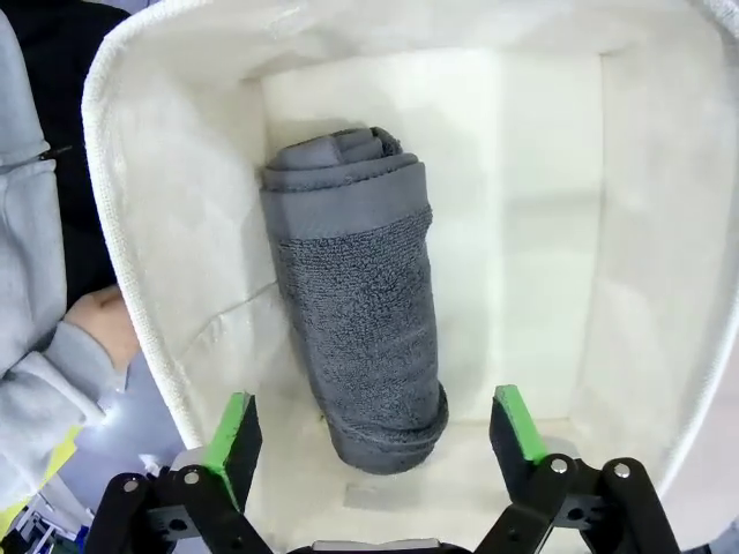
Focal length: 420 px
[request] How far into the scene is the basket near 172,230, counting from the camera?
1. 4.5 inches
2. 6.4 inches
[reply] 2
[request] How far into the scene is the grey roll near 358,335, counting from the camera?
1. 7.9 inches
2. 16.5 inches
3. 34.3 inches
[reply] 1
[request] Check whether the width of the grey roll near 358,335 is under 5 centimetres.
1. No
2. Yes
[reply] 1
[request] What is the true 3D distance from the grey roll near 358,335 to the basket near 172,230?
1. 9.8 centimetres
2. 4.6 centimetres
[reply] 1
